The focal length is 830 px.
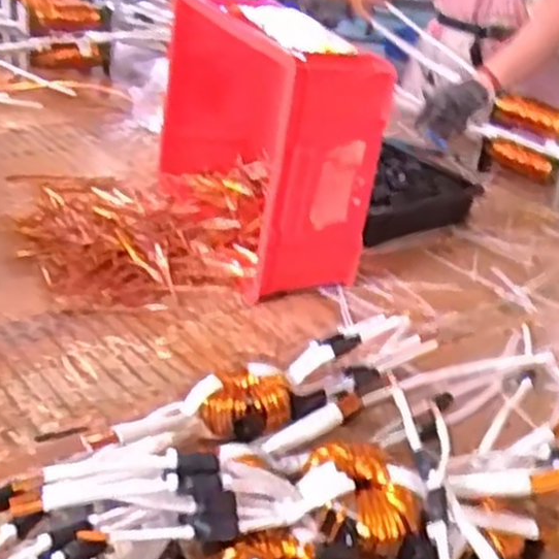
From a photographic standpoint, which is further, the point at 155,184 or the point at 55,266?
the point at 155,184

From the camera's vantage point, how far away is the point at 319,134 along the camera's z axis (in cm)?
92.5

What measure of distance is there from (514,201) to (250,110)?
0.47 m

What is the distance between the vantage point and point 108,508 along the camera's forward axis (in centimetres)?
60.6

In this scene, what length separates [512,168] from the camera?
1431 millimetres

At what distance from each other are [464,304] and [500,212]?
13.96 inches

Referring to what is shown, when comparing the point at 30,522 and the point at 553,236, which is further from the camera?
the point at 553,236

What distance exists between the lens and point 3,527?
647 mm

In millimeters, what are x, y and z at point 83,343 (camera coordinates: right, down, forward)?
(-207, 67, 890)

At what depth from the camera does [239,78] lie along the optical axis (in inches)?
51.06

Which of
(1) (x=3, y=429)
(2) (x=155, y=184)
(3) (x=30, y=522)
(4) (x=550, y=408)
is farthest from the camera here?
(2) (x=155, y=184)

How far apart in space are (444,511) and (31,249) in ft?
2.13

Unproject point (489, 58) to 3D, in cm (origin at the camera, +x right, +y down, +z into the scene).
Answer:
(38.7, -40.8, 149.2)

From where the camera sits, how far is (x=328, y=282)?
3.419 feet

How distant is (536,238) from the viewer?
1.26 m

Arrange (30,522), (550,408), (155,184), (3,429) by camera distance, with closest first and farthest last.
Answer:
(30,522), (3,429), (550,408), (155,184)

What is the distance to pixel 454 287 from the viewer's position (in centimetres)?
109.6

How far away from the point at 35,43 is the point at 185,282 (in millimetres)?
828

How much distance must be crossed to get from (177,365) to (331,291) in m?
0.25

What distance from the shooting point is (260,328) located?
94.7 centimetres

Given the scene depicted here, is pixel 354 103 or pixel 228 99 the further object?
pixel 228 99

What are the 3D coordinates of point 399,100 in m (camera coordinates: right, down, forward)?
(0.226, -0.336, 1.528)

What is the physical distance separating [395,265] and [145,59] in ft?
2.95
